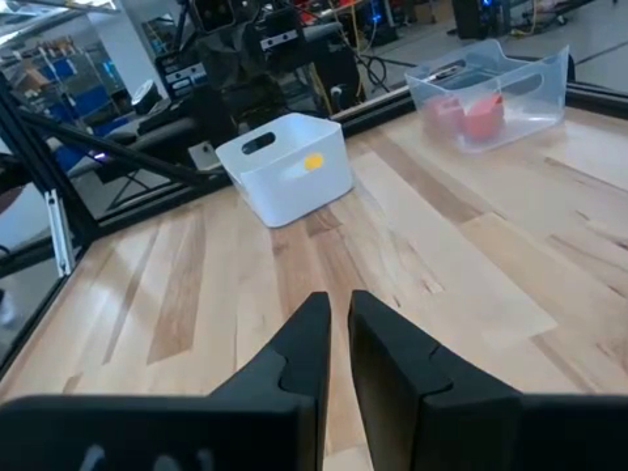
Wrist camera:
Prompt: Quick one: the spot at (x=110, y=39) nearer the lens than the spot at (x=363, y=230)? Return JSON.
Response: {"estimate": false}

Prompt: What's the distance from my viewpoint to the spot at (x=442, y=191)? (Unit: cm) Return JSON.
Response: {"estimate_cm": 46.0}

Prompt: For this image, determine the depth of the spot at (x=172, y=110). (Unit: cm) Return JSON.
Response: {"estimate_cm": 115.0}

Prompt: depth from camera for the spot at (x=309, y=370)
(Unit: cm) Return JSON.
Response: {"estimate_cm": 6.6}

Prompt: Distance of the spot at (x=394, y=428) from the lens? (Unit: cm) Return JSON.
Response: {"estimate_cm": 7.6}

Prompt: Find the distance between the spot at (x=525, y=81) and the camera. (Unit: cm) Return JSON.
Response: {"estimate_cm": 47.5}

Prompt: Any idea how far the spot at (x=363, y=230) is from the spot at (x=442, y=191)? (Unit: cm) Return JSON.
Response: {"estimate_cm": 9.8}

